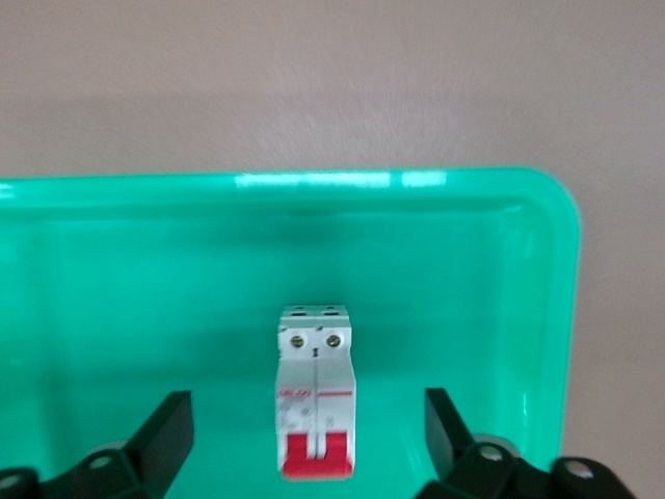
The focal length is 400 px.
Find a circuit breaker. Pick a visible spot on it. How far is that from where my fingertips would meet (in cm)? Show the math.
Where the fingertips would meet: at (308, 397), depth: about 16.4 cm
Circuit breaker: at (315, 390), depth: about 17.6 cm
Forward = object depth - fingertip depth = 17.6 - 16.4 = 1.2 cm
Right of the fingertips: about 0.2 cm
Down from the fingertips: about 0.1 cm
Total distance = sqrt(forward^2 + right^2 + down^2) = sqrt(1.2^2 + 0.2^2 + 0.1^2) = 1.2 cm
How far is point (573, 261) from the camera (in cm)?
21.4
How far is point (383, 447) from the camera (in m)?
0.258
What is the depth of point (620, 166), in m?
0.232
